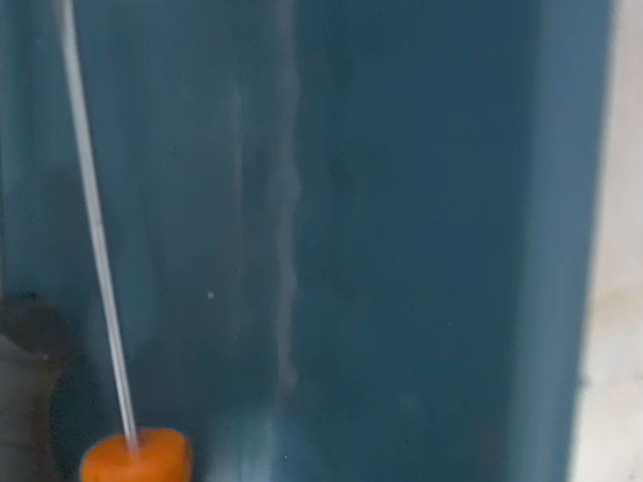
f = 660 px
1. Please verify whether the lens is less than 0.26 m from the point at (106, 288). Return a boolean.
true
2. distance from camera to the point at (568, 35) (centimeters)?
Somewhere near 5.6 cm.
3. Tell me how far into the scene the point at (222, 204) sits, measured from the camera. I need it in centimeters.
That's 11.6 cm.
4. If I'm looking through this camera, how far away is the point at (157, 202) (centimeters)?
About 11.4 cm from the camera.
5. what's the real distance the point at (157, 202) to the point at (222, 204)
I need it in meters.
They're about 0.012 m apart.
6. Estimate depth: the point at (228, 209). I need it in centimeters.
11.7 cm.
